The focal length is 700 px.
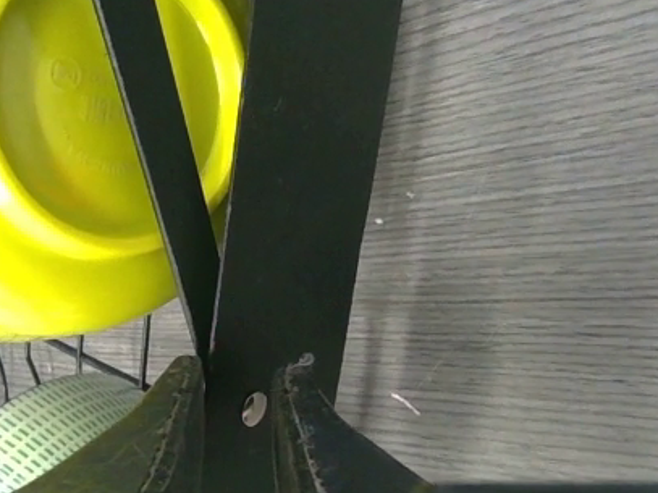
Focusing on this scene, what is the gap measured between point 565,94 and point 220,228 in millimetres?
85

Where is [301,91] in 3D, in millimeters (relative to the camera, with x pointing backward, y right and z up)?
(-136, -6, 29)

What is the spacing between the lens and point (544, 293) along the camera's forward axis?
171mm

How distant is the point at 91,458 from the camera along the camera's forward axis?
0.087 m

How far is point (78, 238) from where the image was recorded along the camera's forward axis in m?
0.123

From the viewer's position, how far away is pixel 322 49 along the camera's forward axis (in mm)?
139

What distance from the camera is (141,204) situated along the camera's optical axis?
0.134 metres

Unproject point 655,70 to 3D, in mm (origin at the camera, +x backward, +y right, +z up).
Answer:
(-157, 68, 36)

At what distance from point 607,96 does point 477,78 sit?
1.21 inches

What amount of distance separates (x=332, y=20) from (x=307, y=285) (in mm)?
53

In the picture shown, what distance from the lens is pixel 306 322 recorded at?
0.492 feet

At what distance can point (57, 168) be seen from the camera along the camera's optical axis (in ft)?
0.402

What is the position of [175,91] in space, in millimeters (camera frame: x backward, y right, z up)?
(-120, -27, 27)

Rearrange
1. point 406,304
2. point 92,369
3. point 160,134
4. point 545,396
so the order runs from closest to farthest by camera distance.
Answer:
point 160,134, point 545,396, point 406,304, point 92,369

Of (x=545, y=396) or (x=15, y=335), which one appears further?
(x=545, y=396)

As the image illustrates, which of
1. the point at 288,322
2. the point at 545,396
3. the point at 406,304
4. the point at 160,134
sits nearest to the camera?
the point at 160,134

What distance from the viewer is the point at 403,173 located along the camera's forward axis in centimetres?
19.1

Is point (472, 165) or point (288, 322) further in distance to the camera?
point (472, 165)

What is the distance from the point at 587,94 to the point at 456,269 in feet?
0.165

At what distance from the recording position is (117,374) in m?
0.264

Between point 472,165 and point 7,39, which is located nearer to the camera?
point 7,39

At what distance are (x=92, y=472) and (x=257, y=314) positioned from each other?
0.198ft
